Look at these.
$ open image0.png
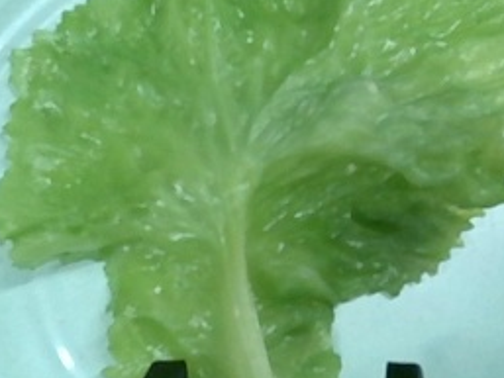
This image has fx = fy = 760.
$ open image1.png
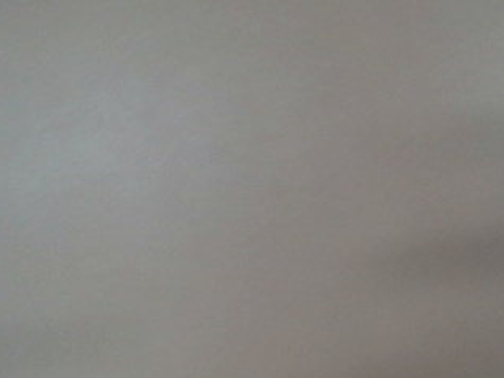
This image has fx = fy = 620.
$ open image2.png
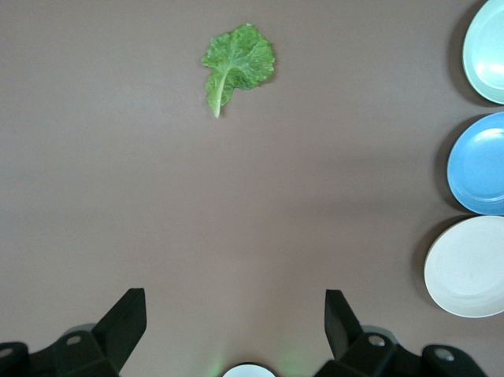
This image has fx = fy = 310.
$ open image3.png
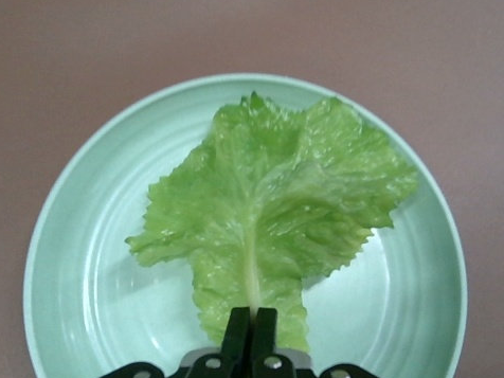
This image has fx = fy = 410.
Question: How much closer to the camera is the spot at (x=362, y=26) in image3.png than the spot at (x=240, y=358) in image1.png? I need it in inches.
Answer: 8.7

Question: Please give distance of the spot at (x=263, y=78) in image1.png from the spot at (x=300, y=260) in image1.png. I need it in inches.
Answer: 5.5

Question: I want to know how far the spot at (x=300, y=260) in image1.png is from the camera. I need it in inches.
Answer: 18.9

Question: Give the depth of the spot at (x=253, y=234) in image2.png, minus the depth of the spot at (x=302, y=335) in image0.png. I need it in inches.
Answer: 18.6

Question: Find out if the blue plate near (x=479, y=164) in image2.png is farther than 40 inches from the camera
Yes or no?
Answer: no

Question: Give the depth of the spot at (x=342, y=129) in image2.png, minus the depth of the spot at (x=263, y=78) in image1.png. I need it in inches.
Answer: 4.6

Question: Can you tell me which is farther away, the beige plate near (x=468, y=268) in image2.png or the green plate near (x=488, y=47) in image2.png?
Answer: beige plate

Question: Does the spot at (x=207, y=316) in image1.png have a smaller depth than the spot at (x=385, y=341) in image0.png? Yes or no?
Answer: no

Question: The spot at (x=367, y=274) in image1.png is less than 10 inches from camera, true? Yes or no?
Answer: no

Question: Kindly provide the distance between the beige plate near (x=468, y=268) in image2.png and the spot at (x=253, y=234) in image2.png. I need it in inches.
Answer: 17.8

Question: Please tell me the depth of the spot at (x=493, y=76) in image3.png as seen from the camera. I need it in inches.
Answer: 10.4

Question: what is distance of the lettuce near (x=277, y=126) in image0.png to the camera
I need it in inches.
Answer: 6.7

